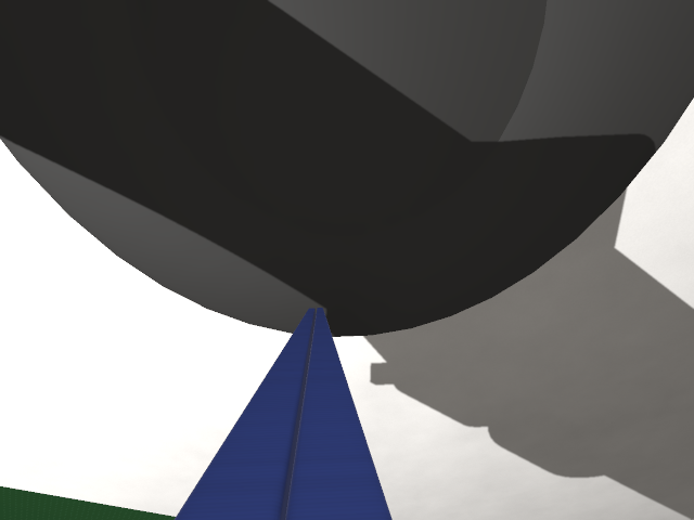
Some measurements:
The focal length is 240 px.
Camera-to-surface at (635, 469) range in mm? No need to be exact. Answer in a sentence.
The estimated depth of the surface at (635, 469) from the camera is 212 mm.
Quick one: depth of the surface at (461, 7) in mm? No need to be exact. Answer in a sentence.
Relative to the camera, the surface at (461, 7) sits at a depth of 71 mm.
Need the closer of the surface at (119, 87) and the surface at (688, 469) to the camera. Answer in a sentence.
Between the surface at (119, 87) and the surface at (688, 469), the one closer to the camera is the surface at (119, 87).
